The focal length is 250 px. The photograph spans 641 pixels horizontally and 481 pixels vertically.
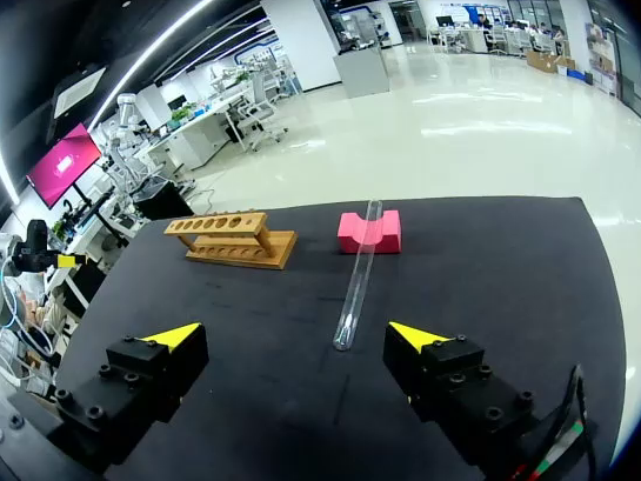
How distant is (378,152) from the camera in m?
2.07

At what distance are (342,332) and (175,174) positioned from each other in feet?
14.04

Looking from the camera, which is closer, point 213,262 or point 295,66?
point 213,262

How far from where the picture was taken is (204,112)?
3237 mm

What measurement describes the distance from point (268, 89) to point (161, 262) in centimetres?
495.4

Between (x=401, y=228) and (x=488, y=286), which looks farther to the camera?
(x=401, y=228)

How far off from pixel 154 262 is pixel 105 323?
216mm

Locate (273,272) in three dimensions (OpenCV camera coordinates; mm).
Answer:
(-70, 47, 364)

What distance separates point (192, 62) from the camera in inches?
181.17

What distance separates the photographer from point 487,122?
1.90 m

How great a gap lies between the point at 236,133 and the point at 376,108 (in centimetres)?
189.4

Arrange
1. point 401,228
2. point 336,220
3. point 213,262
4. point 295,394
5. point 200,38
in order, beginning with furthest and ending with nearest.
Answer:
1. point 200,38
2. point 213,262
3. point 336,220
4. point 401,228
5. point 295,394

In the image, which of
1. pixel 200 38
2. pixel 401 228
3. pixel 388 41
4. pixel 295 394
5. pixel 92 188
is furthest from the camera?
pixel 388 41

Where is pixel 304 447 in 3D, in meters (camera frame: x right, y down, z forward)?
(-0.012, 0.206, 0.183)

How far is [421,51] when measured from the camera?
431.1 cm

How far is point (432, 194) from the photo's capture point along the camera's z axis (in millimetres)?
1529

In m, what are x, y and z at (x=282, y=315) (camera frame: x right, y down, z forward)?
(-0.047, 0.097, 0.306)

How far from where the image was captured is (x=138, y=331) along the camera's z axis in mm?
361

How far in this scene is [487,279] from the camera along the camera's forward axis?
9.69 inches

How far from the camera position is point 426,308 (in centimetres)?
25.3

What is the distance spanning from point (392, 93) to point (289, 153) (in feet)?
6.36

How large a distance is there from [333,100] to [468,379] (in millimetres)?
4218

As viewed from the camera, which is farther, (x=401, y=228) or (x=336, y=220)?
(x=336, y=220)
